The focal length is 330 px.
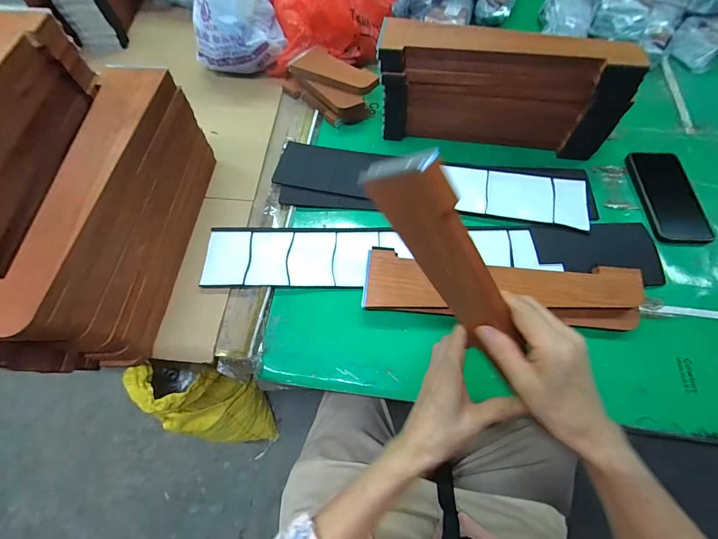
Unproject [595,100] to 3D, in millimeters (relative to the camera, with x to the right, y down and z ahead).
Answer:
(340, -242, 469)

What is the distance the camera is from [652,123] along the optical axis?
0.60 m

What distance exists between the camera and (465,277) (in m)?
0.25

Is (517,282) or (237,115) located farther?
(237,115)

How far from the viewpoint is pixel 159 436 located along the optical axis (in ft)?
3.37

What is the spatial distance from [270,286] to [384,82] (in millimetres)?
347

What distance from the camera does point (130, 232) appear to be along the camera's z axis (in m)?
0.38

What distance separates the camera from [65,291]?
0.31 m

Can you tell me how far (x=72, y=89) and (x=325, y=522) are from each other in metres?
0.54

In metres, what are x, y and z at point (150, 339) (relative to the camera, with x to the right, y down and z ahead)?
(-0.274, 0.092, 0.428)

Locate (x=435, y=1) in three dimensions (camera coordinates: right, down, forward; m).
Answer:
(0.163, -0.573, 0.696)

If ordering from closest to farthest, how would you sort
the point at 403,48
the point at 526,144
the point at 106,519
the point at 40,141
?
the point at 40,141
the point at 403,48
the point at 526,144
the point at 106,519

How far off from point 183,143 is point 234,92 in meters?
0.25

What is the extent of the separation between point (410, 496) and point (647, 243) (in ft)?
1.59

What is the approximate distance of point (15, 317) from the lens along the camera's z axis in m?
0.28

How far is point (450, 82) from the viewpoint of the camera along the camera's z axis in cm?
49.4

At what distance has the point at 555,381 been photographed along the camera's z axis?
0.23 m

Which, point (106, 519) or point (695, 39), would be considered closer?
point (695, 39)

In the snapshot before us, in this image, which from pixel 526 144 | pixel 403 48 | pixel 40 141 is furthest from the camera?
pixel 526 144

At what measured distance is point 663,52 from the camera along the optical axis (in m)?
0.61

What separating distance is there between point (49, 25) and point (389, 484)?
57.0 centimetres

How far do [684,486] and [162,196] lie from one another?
146.3 centimetres
